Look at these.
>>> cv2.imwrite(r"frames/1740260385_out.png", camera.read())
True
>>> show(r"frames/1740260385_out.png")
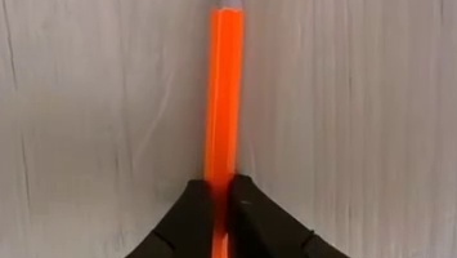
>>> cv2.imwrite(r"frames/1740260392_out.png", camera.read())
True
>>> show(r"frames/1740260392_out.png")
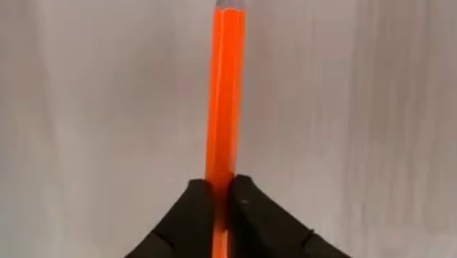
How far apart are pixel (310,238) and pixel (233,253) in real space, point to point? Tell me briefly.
Looks like 2.7 centimetres.
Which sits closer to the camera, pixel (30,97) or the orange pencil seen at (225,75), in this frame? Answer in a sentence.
The orange pencil seen at (225,75) is closer.
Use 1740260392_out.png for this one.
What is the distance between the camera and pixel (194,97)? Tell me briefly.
Depth: 12.6 centimetres.
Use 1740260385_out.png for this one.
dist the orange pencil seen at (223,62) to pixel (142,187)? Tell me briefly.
Somewhere around 3.3 centimetres.
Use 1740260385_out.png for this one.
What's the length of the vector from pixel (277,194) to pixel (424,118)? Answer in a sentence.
My estimate is 3.6 centimetres.
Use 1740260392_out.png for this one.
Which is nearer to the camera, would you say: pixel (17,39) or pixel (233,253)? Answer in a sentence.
That's pixel (233,253).
